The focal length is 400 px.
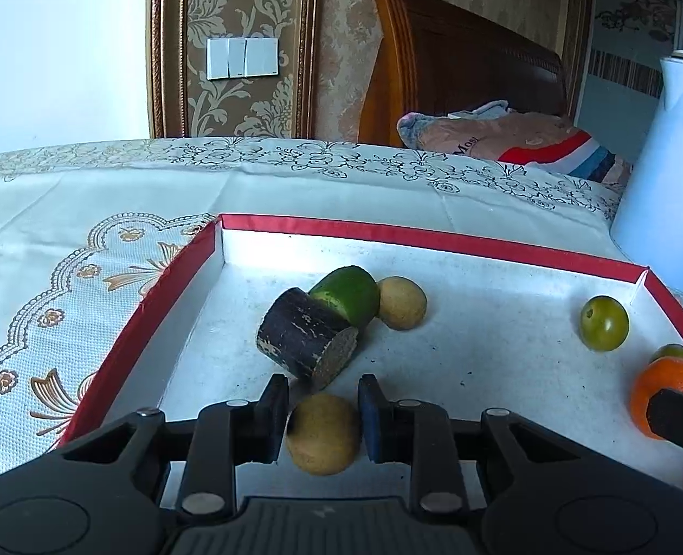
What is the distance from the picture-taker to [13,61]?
492 mm

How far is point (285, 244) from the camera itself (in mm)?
244

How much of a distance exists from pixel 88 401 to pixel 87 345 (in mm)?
78

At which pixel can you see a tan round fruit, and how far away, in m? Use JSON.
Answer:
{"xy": [324, 433], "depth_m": 0.134}

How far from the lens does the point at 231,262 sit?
0.819ft

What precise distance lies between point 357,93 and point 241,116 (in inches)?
16.68

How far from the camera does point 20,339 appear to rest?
175mm

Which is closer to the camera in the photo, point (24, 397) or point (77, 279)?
point (24, 397)

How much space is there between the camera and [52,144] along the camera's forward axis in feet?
2.053

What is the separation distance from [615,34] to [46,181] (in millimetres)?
3866

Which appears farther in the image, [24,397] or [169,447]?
[24,397]

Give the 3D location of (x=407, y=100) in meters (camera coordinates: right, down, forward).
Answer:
(0.187, -0.493, 1.048)

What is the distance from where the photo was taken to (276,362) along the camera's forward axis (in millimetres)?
177

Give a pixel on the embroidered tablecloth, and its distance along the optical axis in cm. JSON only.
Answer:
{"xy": [30, 250], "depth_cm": 24.9}

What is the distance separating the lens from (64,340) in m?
0.182

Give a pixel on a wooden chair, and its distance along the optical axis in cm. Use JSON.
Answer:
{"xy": [456, 68], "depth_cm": 120.7}

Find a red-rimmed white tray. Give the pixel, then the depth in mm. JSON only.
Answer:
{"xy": [436, 236], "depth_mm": 248}

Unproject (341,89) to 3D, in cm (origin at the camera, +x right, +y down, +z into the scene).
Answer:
(0.5, -52.8, 106.2)

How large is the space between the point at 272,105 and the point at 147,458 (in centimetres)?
92.4

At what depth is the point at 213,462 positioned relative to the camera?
0.233ft
